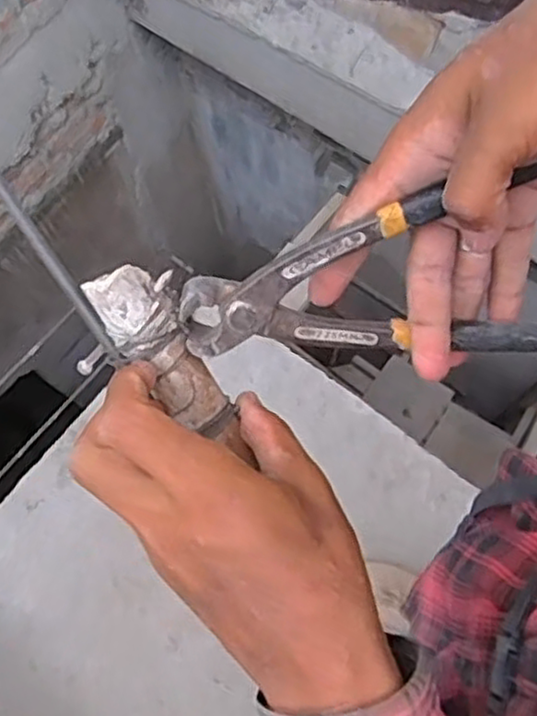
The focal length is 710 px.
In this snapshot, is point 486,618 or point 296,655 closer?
point 296,655

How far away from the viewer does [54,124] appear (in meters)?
2.634

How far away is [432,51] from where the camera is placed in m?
1.956

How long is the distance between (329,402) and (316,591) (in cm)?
131.2

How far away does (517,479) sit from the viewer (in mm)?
569

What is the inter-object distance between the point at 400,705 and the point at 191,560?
8.8 centimetres

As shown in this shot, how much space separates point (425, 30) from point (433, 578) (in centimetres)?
184.9

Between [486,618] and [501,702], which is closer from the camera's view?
[501,702]

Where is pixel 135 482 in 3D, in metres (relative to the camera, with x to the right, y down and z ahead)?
(-0.049, 0.046, 0.277)

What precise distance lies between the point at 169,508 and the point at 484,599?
1.023 ft

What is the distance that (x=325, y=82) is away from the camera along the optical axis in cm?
216.9

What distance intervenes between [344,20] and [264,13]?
10.26 inches

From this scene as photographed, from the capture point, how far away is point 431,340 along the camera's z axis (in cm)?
30.0

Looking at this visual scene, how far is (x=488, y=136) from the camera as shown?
0.801ft

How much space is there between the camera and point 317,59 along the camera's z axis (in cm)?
211.1

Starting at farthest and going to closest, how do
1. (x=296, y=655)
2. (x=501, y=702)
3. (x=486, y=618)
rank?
(x=486, y=618) → (x=501, y=702) → (x=296, y=655)

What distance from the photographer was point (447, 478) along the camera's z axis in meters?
1.500

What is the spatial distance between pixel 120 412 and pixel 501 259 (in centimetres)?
17.7

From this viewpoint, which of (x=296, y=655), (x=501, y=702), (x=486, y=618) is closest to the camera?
(x=296, y=655)

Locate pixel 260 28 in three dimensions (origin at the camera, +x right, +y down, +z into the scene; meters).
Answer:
(-0.026, -1.038, 2.157)

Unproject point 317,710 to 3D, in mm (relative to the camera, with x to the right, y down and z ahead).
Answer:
(17, 121, 261)

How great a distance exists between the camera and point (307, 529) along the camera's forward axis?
0.270m
